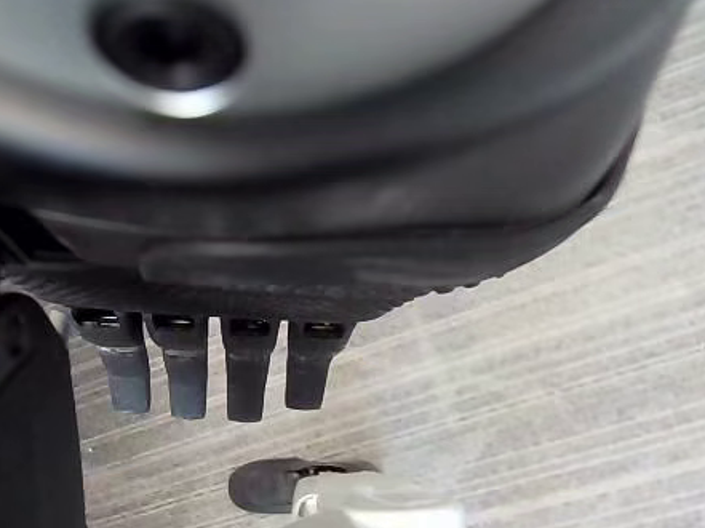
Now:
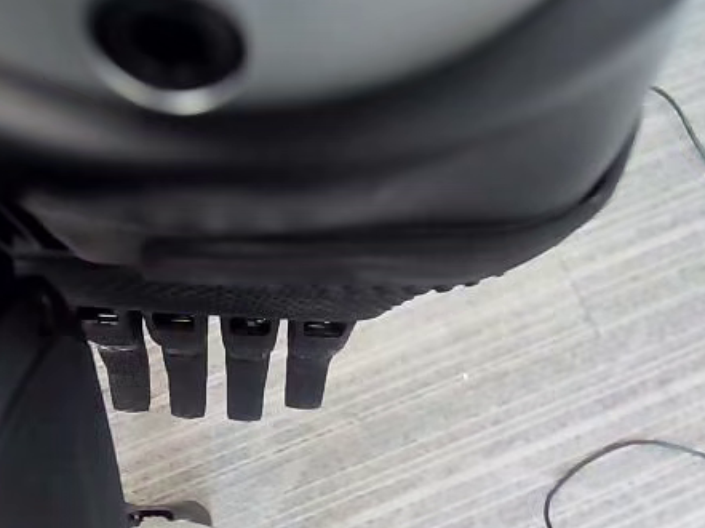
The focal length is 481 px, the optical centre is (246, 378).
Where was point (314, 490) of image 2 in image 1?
[499, 463]
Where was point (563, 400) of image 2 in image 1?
out of view
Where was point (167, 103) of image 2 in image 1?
moved
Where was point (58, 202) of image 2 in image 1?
on the gripper
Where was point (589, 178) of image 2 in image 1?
on the gripper
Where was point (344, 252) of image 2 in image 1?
on the gripper
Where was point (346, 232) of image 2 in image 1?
on the gripper
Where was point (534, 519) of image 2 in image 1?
out of view
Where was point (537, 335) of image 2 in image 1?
out of view
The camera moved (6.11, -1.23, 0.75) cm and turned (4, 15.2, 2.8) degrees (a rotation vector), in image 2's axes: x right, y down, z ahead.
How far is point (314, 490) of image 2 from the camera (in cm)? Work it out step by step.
Same point in image 1: (499, 463)
Lens distortion: small
With the camera's turn undone = (499, 463) rotated by (-4, -15.2, -2.8) degrees = (359, 480)
Shift in x = 359 - 314 = 45 px
Pixels from centre = 359 - 246 = 113 px
Depth = (focal length · move right - pixels from centre · move ahead) / shift = (481 · 6.11 - 113 · 0.75) / 45 = (2938.91 - 84.75) / 45 = 2854.16 / 45 = 63.4 cm
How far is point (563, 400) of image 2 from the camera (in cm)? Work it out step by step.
Same point in image 1: out of view, so can't triangulate
Depth by eye ≈ 62.5 cm
